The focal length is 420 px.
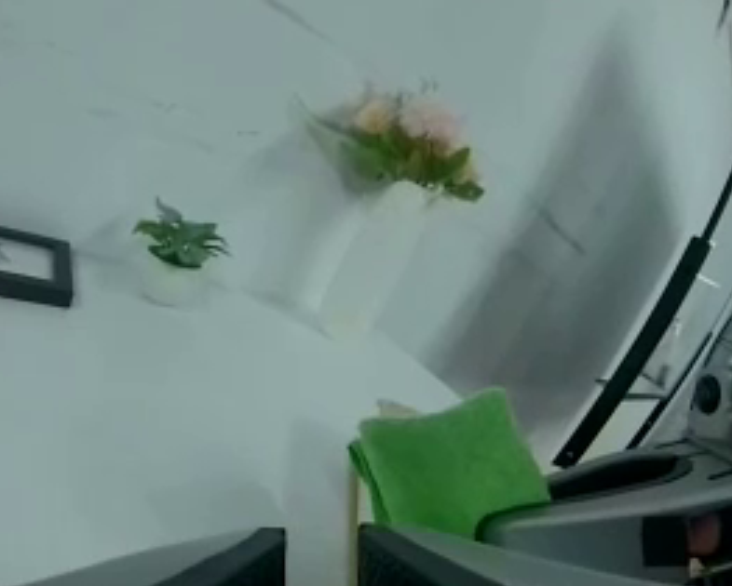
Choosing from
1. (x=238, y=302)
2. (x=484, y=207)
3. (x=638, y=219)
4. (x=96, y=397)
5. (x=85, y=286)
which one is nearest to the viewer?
(x=96, y=397)

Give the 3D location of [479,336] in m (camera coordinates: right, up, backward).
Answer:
(0.256, -0.097, -0.937)

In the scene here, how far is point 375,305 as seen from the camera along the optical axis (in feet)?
1.65

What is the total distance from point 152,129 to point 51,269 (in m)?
0.17

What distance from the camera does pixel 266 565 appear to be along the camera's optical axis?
9.0 cm

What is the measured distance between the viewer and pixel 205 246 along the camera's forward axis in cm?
37.4

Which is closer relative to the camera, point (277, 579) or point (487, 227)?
point (277, 579)

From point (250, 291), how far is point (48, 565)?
1.345ft

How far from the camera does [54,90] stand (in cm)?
29.5

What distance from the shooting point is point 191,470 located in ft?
0.69

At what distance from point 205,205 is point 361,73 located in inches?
9.53

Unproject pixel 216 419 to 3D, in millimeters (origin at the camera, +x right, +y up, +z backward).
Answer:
(-100, -86, -263)

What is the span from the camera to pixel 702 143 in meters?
1.43

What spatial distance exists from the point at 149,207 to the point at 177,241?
0.09 m

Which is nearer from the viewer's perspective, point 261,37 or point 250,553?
point 250,553

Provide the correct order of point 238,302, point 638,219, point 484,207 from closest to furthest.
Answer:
point 238,302 < point 484,207 < point 638,219

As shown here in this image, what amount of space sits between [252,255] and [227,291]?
55 millimetres

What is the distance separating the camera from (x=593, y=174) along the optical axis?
93.6 centimetres

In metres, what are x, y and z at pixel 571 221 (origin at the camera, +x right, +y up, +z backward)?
(0.494, 0.173, -0.967)

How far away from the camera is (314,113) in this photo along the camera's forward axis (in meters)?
0.46

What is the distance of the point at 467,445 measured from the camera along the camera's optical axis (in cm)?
17.2

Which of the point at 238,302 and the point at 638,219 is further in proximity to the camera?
the point at 638,219

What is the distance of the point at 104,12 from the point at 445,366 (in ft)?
2.76
